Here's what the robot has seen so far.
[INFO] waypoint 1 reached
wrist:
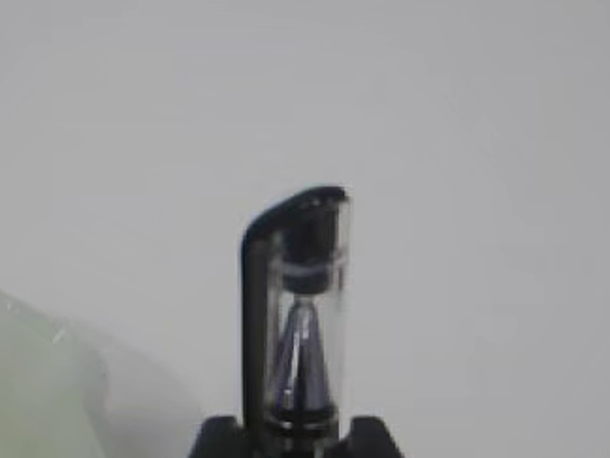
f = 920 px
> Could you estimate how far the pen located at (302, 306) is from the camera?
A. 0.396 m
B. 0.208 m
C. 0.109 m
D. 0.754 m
C
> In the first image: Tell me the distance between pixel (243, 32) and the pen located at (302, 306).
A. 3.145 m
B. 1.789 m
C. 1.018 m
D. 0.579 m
D
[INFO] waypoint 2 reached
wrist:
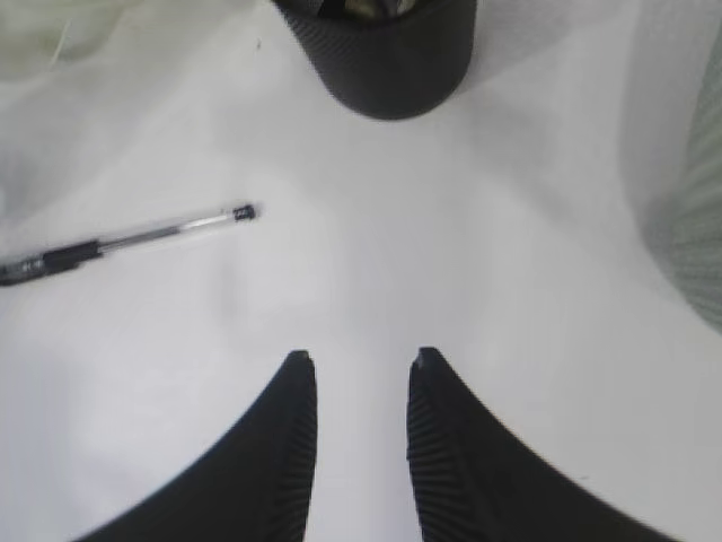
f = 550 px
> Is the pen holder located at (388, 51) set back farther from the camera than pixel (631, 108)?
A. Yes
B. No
B
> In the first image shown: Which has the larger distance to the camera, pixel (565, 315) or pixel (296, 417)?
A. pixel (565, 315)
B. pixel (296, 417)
A
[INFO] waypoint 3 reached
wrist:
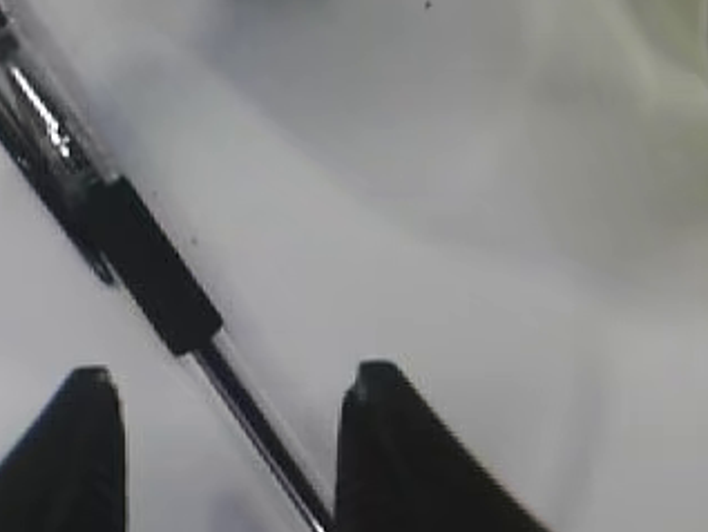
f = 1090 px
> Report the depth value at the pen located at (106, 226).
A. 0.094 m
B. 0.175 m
B
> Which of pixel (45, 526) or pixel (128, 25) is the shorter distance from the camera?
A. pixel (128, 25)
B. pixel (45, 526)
B
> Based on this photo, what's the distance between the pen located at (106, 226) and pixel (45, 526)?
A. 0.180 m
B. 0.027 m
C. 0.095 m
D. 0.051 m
C
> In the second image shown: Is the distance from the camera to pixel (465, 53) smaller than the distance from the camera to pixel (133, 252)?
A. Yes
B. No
A
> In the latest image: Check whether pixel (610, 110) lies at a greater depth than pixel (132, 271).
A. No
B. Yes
B
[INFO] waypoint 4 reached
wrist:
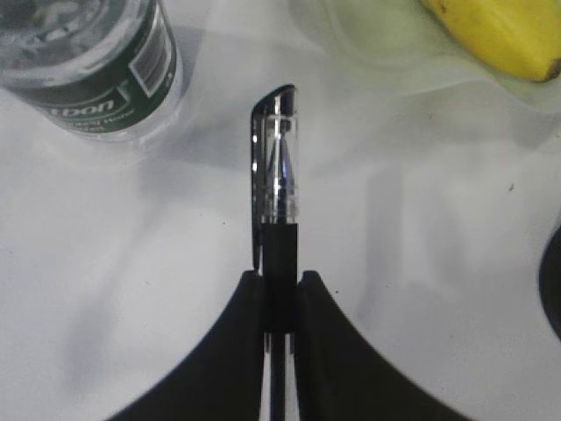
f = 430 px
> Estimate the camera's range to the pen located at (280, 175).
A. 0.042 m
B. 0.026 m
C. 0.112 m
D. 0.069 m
C
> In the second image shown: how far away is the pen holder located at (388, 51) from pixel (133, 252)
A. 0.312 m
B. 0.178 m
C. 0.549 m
B
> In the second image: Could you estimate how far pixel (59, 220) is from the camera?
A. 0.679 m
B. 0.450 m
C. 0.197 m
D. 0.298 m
D
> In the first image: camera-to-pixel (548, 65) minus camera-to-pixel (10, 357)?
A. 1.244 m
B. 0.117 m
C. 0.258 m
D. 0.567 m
C
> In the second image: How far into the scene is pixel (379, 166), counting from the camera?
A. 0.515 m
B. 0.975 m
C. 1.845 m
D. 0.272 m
D
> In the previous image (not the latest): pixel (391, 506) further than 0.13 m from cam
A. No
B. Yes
A
